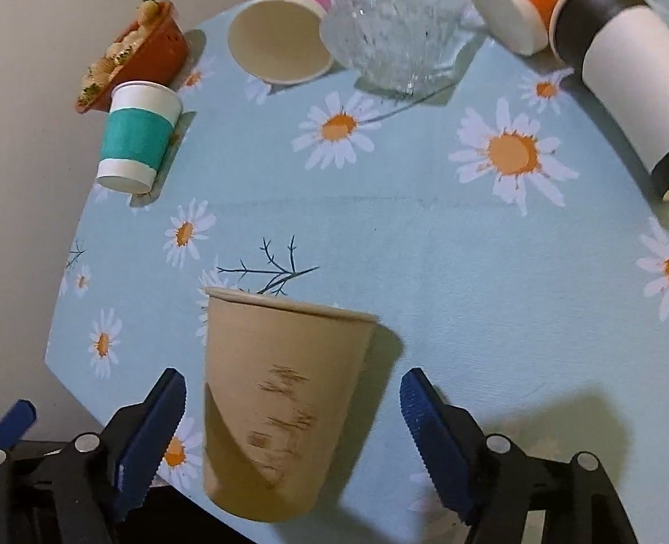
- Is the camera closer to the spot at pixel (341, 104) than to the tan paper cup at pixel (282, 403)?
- No
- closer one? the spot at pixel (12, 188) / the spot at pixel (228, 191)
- The spot at pixel (228, 191)
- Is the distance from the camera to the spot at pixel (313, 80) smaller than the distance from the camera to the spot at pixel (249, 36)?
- No
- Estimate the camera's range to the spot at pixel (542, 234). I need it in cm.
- 13.5 centimeters
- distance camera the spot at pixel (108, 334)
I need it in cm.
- 25.6 centimeters
